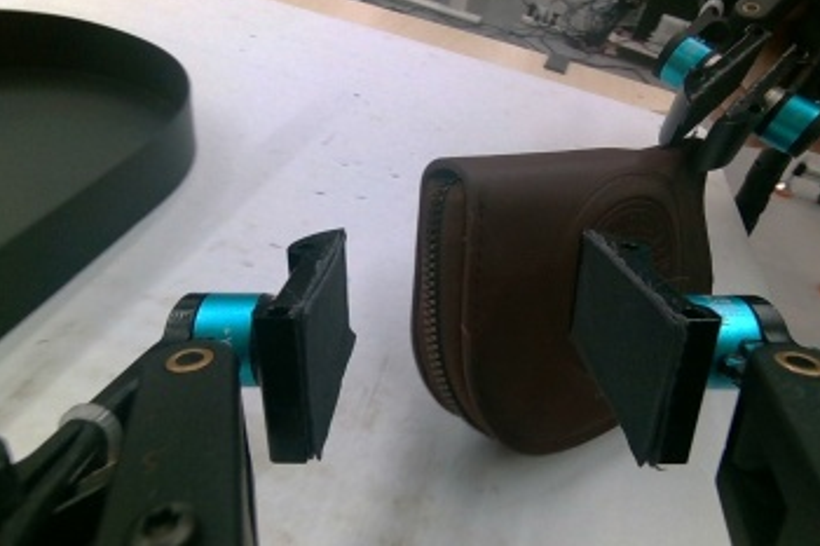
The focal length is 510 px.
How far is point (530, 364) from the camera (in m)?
0.131
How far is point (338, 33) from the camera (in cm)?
38.3
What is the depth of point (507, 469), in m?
0.157
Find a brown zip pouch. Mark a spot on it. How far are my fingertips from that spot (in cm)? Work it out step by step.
Where the fingertips would meet: at (460, 298), depth ≈ 11.4 cm
Brown zip pouch: at (511, 207), depth ≈ 12.7 cm
Forward = object depth - fingertip depth = 12.7 - 11.4 = 1.3 cm
Right of the fingertips ≈ 1.4 cm
Down from the fingertips ≈ -2.2 cm
Total distance = √(forward² + right² + down²) = √(1.3² + 1.4² + (-2.2)²) = 2.9 cm
